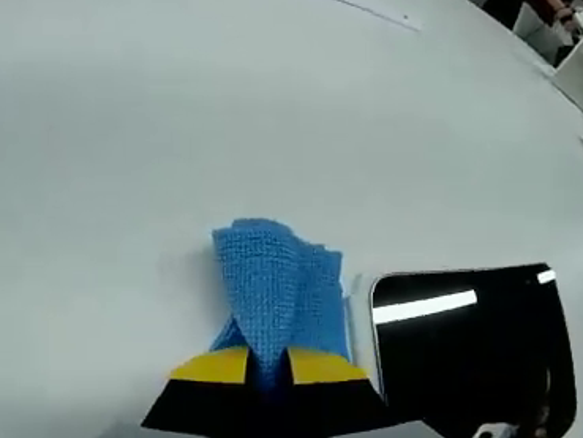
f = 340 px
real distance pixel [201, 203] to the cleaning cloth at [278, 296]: 64 millimeters
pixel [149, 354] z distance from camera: 118 millimeters
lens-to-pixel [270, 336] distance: 120 millimeters
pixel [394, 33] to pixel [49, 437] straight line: 493 millimeters
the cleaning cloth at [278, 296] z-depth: 126 millimeters
